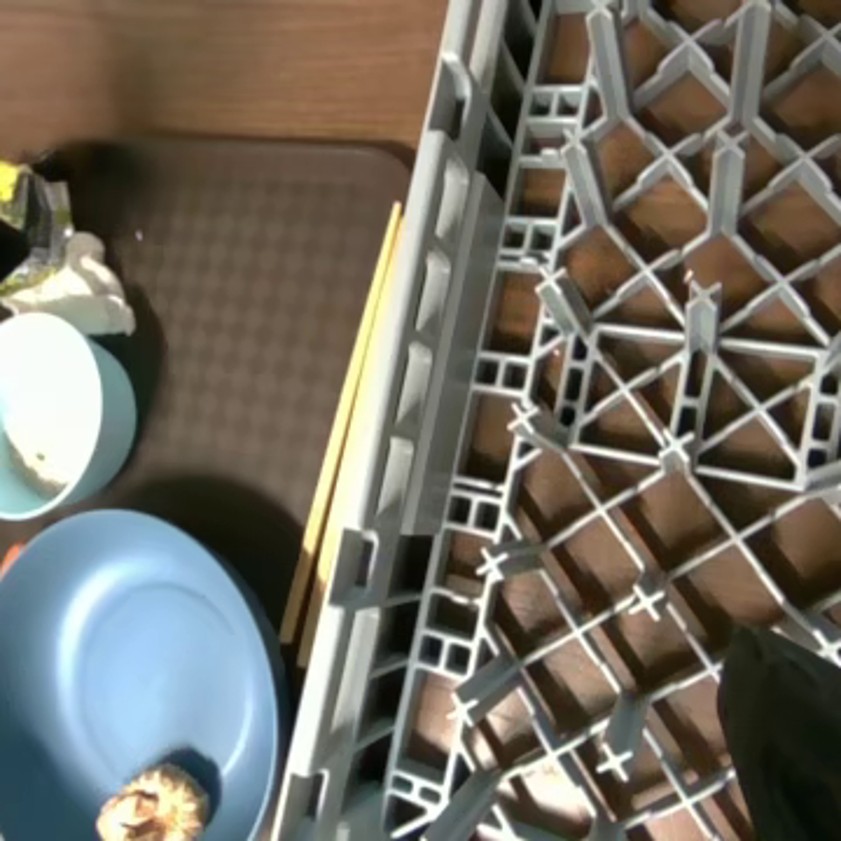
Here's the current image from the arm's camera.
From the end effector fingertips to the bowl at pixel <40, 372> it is 418 mm.
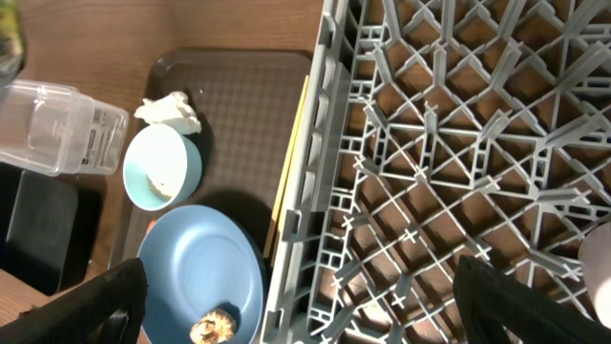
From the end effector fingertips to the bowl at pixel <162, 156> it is 423 mm.
